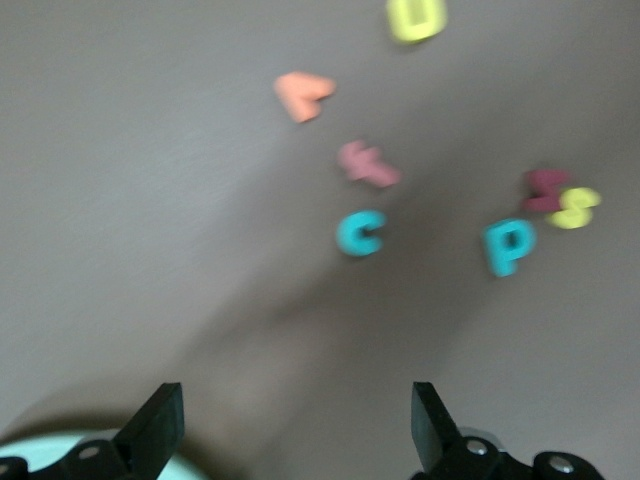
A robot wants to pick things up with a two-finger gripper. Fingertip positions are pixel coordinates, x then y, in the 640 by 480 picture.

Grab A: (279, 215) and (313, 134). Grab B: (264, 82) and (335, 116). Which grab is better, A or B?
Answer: B

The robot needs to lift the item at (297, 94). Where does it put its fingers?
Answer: [[282, 130], [324, 61]]

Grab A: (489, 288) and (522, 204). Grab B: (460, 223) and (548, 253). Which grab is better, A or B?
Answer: B

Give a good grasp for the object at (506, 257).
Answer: [[494, 211], [512, 278]]

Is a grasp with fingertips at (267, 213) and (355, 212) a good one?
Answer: No

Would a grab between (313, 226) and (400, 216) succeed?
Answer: Yes

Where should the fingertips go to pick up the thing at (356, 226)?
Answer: [[320, 230], [393, 233]]

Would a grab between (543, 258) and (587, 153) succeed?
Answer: Yes

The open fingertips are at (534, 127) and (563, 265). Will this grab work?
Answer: Yes

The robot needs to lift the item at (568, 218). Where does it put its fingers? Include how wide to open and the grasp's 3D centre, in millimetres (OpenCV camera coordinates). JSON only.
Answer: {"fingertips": [[488, 194], [618, 208]], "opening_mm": 85, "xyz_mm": [139, -26, 232]}

